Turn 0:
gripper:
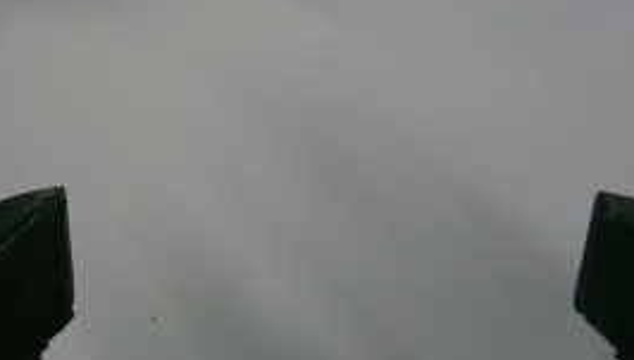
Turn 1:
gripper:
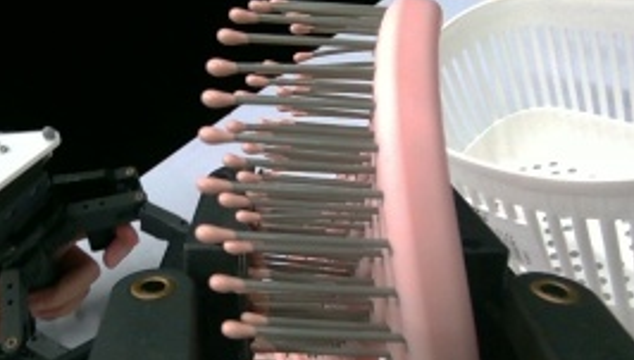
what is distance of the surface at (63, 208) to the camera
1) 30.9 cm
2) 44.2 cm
1) 30.9 cm
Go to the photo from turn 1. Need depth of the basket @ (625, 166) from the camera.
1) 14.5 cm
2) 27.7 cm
2) 27.7 cm
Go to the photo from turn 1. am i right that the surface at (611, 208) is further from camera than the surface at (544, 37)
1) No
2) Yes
1) No
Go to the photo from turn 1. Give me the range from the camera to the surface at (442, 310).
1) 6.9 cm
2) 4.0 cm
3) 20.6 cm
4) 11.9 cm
1) 6.9 cm
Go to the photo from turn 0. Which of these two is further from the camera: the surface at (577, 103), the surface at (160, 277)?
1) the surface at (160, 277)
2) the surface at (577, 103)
2) the surface at (577, 103)
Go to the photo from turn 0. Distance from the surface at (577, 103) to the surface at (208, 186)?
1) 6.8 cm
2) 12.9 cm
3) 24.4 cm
2) 12.9 cm
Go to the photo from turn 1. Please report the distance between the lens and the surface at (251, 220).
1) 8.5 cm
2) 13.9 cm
1) 8.5 cm
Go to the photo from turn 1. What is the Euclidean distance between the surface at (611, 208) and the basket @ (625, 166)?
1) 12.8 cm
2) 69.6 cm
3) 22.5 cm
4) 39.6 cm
1) 12.8 cm
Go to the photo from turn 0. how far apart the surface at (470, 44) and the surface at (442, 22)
1.6 cm
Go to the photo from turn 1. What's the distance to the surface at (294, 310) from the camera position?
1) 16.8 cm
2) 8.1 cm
2) 8.1 cm
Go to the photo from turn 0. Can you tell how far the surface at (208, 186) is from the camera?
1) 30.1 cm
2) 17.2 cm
2) 17.2 cm
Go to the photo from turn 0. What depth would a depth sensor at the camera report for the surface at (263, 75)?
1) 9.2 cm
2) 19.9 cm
2) 19.9 cm
